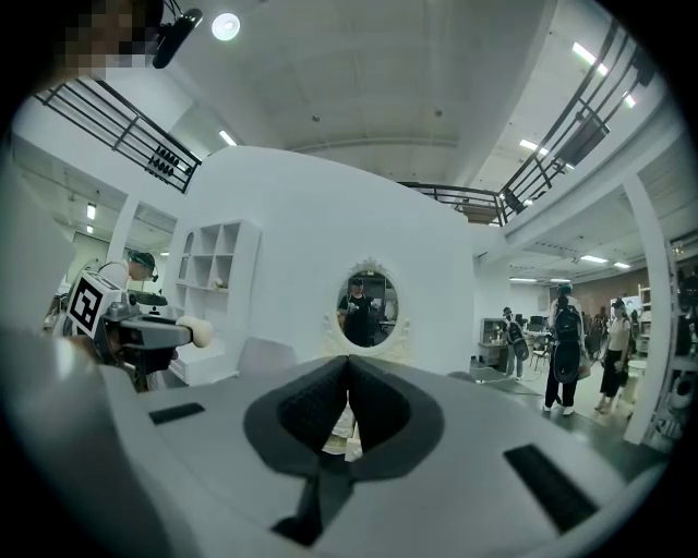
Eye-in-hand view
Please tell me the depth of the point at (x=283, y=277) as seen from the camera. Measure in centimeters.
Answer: Estimated at 136.5 centimeters.
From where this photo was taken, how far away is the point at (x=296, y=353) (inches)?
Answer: Looks like 48.5 inches.
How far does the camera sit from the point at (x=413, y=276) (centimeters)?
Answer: Looks like 116.8 centimeters.
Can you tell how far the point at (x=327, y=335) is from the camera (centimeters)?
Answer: I'd estimate 118.4 centimeters.
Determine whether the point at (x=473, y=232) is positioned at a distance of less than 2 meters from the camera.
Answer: no
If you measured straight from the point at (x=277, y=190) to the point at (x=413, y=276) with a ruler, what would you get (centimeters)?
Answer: About 158.6 centimeters.
